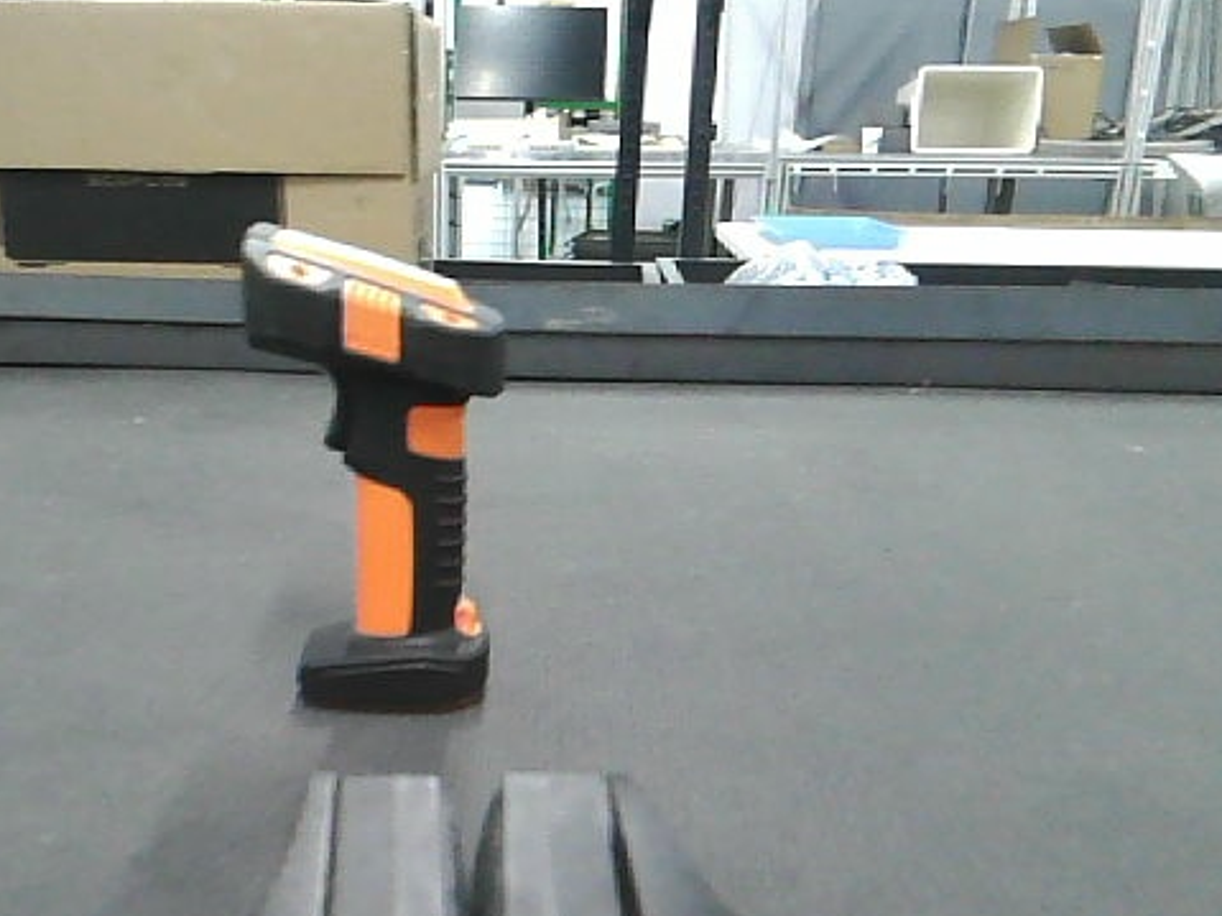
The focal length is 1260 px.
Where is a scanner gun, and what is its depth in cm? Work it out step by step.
Pixel: (389, 478)
Edges: (373, 253), (373, 708)
Size in pixels = 708 - 253 = 455 px
Real size ≈ 18.1 cm
Depth = focal length × real size / size in pixels = 1260 × 18.1 / 455 = 50.1 cm
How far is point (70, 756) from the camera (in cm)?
47.7
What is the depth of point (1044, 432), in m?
0.915
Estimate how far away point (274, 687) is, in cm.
53.5
